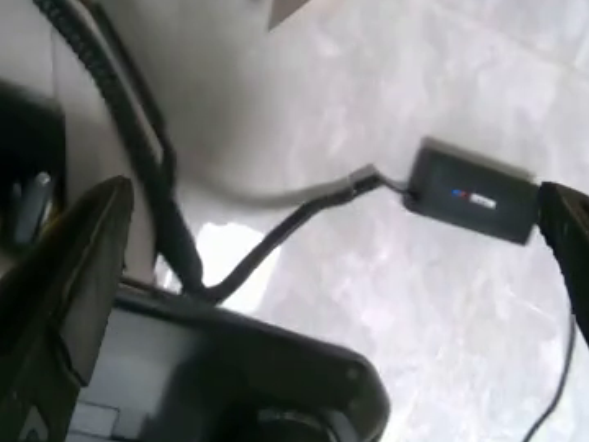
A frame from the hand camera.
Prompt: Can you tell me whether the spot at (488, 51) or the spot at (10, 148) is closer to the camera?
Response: the spot at (10, 148)

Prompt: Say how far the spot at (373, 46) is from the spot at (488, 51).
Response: 18.2 cm

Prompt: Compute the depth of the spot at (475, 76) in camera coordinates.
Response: 80.7 cm

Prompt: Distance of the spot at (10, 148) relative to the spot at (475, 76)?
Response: 64.3 cm

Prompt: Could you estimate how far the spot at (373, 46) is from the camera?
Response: 76.8 cm

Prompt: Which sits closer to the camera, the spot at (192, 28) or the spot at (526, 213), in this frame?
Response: the spot at (192, 28)

